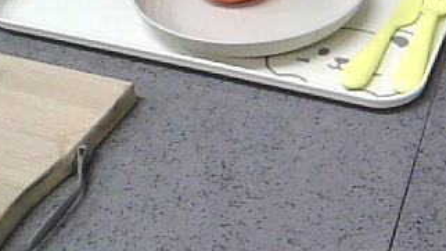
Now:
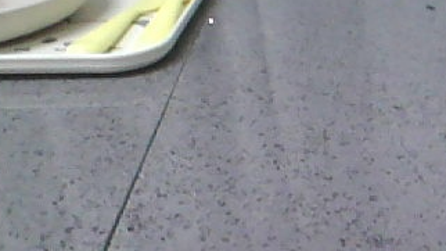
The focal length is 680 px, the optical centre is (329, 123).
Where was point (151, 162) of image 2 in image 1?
[404, 230]
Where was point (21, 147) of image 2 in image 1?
[309, 185]
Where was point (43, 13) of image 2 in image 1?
[324, 31]
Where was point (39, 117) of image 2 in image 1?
[320, 150]
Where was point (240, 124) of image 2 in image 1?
out of view
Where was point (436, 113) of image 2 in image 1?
out of view
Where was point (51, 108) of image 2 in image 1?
[328, 142]
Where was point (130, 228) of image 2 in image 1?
out of view
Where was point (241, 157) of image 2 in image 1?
out of view
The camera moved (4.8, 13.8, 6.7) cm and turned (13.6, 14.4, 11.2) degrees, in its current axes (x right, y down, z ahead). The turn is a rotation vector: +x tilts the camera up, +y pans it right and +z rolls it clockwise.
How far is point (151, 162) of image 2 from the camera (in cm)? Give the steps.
Same point in image 1: (404, 230)
Lens distortion: small
Corrected for the turn = (404, 230) rotated by (-13.6, -14.4, -11.2) degrees = (269, 404)
Parallax in y = 404 − 162 = 242 px
Pixels from centre = 404 − 123 = 281 px
Depth = (focal length × move down − pixels from centre × move ahead) ÷ parallax = (680 × 13.8 − 281 × 6.7) ÷ 242 = (9384 − 1882.7) ÷ 242 = 7501.3 ÷ 242 = 31.0 cm
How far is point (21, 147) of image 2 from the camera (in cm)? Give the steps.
Same point in image 1: (309, 185)
Lens distortion: small
Corrected for the turn = (309, 185) rotated by (-13.6, -14.4, -11.2) degrees = (158, 381)
Parallax in y = 381 − 147 = 234 px
Pixels from centre = 381 − 123 = 258 px
Depth = (focal length × move down − pixels from centre × move ahead) ÷ parallax = (680 × 13.8 − 258 × 6.7) ÷ 234 = (9384 − 1728.6) ÷ 234 = 7655.4 ÷ 234 = 32.7 cm
